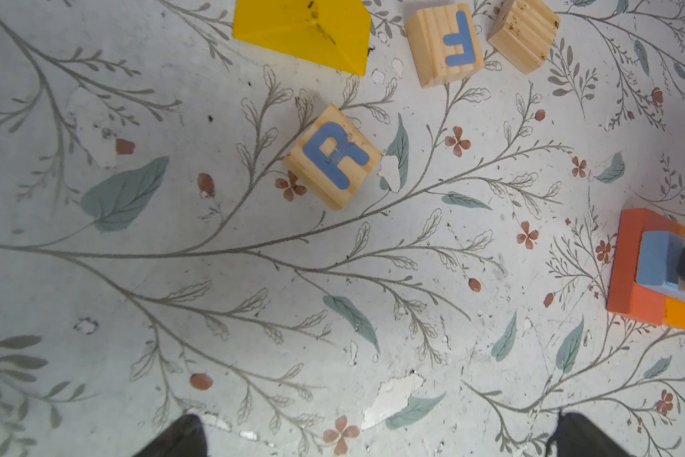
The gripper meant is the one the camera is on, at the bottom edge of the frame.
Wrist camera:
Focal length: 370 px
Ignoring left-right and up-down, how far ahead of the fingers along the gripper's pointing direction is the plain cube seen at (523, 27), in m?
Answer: 0.154
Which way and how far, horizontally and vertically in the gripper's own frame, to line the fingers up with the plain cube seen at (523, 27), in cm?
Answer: right 7.5, up 8.6
